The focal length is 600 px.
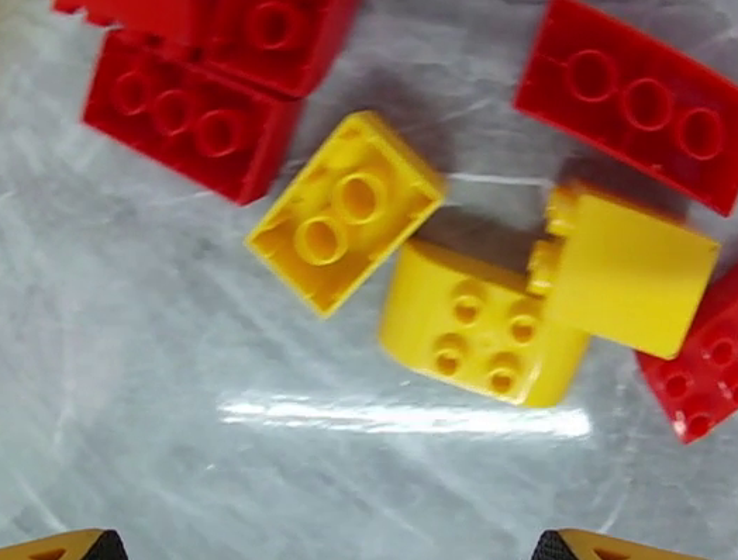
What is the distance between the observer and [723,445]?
0.554 ft

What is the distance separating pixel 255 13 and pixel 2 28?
131 millimetres

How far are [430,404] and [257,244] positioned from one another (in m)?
0.08

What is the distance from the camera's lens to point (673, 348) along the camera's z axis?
0.13 m

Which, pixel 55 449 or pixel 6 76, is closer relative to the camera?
pixel 6 76

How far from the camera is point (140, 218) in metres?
0.20

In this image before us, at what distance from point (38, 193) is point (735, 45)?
25.0 cm

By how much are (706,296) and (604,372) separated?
0.132ft

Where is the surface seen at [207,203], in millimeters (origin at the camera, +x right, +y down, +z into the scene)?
(-53, -25, 190)

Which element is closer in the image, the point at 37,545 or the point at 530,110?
the point at 37,545

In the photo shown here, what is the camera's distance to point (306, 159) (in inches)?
6.97

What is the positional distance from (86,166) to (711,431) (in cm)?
24.0

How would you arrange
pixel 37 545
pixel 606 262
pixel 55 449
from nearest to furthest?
pixel 37 545, pixel 606 262, pixel 55 449

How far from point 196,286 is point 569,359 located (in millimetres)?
125

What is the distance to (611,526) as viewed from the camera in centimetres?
18.9

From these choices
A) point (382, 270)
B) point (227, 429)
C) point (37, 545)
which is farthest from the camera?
point (227, 429)

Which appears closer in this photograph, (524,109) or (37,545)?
(37,545)

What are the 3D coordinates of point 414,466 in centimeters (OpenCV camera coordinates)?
(1.7, 6.5, 20.1)

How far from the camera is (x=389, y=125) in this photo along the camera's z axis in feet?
0.55

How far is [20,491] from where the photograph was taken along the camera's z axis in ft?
0.91

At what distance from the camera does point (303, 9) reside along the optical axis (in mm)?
144

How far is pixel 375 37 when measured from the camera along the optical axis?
0.526ft

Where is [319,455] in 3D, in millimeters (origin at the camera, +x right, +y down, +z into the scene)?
(-18, 63, 210)
